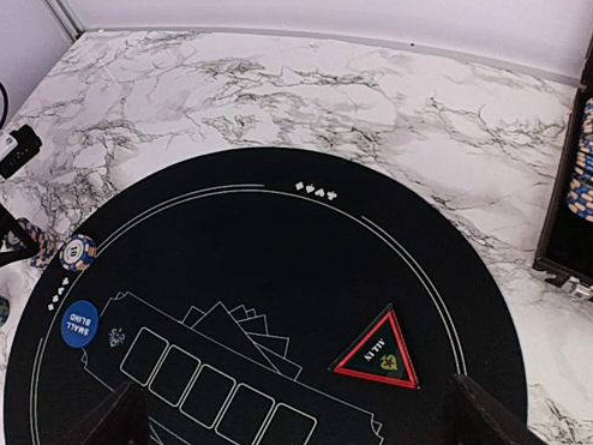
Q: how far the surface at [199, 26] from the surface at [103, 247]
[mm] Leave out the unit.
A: 368
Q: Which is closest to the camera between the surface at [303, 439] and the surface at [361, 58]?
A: surface at [303, 439]
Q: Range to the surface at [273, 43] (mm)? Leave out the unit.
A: 503
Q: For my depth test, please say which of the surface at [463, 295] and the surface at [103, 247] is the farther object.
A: surface at [103, 247]
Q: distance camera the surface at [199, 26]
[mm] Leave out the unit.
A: 568
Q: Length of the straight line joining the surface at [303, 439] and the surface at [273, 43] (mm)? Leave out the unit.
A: 454
